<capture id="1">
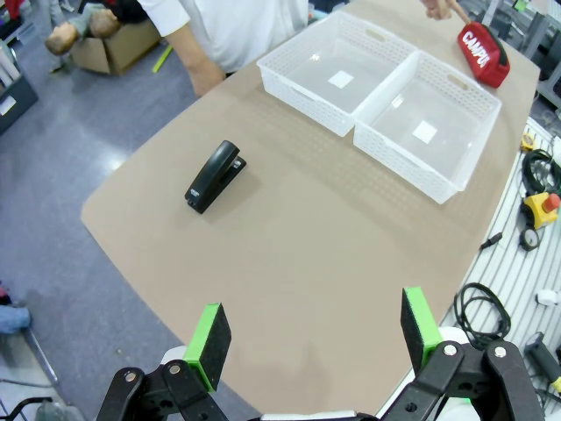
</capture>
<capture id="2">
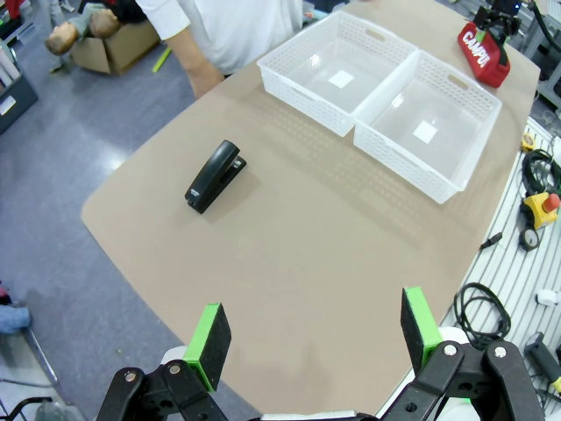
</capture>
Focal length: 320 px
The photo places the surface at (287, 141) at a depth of 56 cm.
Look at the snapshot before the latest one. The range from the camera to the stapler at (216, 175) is 48 cm.
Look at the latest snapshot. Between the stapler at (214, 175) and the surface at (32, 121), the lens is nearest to the stapler at (214, 175).
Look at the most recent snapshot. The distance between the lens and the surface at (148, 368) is 120 cm.
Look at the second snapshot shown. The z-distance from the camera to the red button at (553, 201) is 56 cm.
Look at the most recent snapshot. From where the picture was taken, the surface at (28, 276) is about 137 cm away.
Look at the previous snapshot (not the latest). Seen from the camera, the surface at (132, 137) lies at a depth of 172 cm.
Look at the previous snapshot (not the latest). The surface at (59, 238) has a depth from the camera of 146 cm.
